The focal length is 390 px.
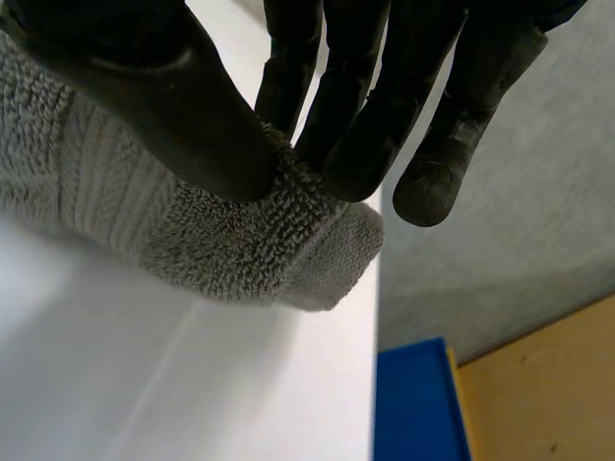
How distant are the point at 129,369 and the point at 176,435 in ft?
0.136

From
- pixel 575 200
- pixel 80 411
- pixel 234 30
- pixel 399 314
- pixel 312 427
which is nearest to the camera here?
pixel 80 411

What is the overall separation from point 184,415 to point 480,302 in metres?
0.769

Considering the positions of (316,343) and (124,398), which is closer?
(124,398)

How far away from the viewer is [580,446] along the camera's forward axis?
2.121ft

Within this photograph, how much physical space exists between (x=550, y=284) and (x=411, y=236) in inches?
11.60

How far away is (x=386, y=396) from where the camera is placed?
84.1 cm

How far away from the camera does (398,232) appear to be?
30.29 inches

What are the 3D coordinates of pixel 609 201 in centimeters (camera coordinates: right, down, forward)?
(51.0, -5.0, 65.6)

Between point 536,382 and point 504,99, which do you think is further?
point 536,382

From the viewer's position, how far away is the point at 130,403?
0.591 feet

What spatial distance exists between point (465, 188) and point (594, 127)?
0.668 ft

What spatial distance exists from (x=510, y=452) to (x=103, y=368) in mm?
804

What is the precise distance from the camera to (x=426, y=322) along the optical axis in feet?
2.937

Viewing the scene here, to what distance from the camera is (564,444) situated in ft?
2.179

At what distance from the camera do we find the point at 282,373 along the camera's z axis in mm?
260

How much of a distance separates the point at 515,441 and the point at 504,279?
0.995ft

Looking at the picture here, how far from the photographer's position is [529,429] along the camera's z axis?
0.722m

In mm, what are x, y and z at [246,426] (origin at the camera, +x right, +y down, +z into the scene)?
(-35, 114, 224)

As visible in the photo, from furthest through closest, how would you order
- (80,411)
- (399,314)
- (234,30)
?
1. (399,314)
2. (234,30)
3. (80,411)

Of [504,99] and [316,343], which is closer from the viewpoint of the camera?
[316,343]

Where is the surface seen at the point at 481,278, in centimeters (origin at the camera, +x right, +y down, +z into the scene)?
(35.6, 9.9, 79.5)

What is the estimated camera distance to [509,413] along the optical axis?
0.772 meters
